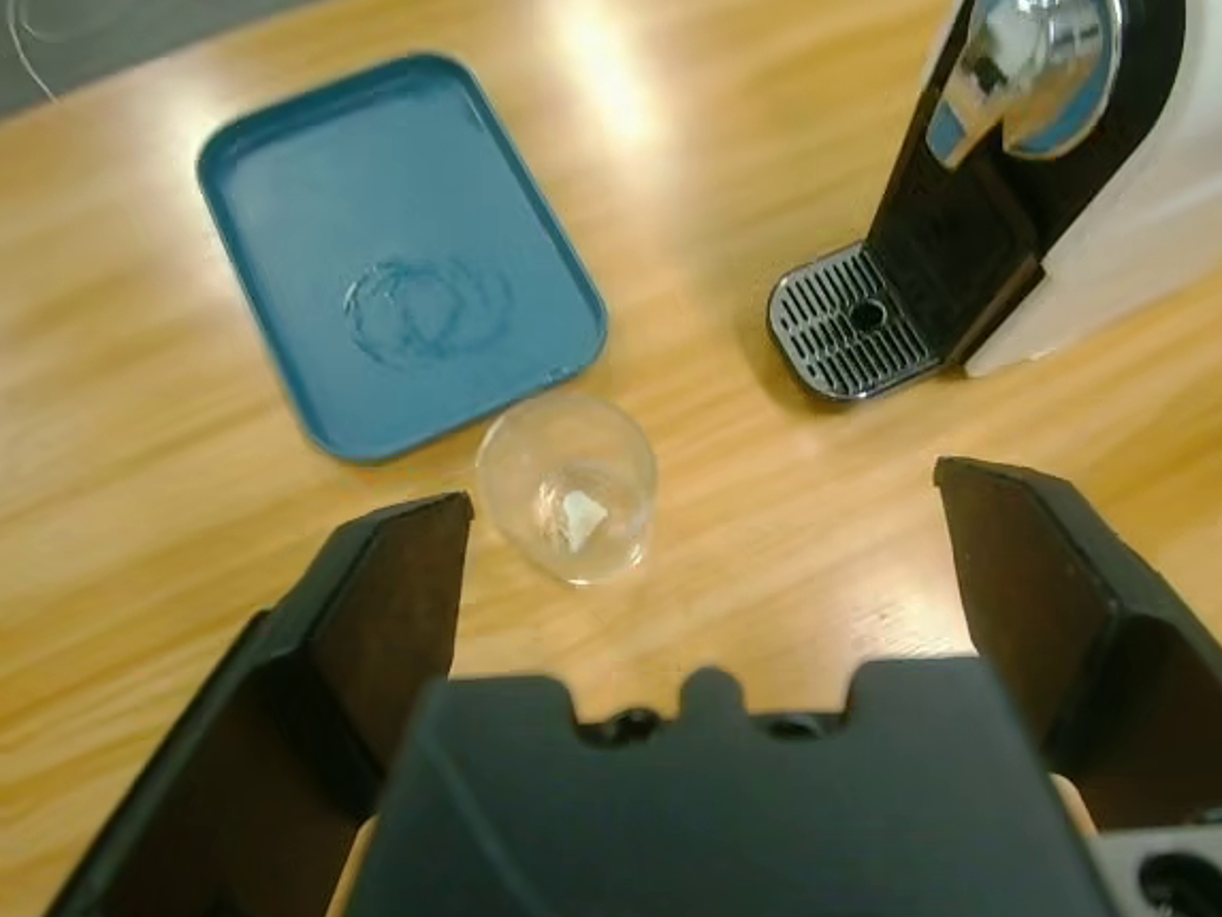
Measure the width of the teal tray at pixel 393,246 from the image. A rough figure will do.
~17 cm
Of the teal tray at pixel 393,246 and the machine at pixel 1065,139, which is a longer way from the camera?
the teal tray
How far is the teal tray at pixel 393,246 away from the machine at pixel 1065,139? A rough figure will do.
~33 cm
